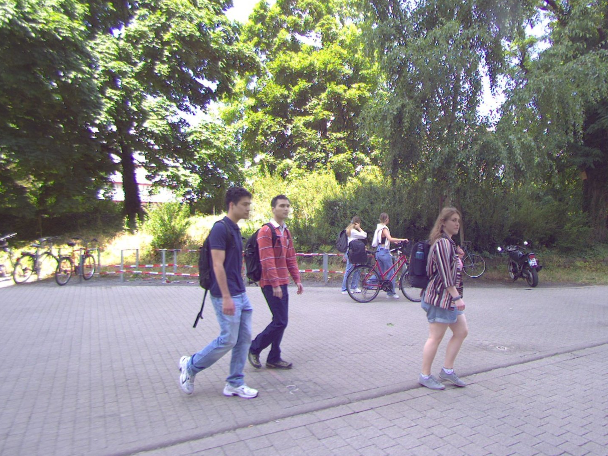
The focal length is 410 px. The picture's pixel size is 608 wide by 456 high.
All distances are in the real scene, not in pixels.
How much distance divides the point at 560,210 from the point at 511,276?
6.35m

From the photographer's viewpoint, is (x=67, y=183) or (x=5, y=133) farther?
(x=67, y=183)

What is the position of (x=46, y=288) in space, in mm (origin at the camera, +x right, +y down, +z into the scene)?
(-5204, 1187, 8936)

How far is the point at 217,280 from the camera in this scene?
136 inches

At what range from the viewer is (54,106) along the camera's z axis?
14463 millimetres

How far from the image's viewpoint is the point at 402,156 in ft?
34.8

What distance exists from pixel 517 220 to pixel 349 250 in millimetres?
9081

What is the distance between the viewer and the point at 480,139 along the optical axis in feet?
32.0

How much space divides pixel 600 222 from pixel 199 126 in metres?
15.9

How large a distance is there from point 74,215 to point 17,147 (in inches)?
150

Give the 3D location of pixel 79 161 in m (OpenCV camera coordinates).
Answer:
(-7.88, -2.25, 15.47)

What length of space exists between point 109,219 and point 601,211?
18695 millimetres

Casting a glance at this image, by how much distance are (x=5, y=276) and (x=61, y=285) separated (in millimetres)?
2493

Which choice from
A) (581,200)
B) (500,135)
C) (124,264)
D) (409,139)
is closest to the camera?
(500,135)

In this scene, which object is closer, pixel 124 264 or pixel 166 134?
pixel 124 264

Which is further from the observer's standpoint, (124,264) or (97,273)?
(124,264)

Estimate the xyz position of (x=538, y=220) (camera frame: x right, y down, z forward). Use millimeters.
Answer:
(8389, -243, 14101)

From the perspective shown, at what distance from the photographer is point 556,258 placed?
13.7 metres

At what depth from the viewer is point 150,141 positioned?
752 inches

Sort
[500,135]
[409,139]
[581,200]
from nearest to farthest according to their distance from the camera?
1. [500,135]
2. [409,139]
3. [581,200]

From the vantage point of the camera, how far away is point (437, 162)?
32.4 feet

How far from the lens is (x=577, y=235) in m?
13.9

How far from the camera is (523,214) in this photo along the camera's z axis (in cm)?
1463
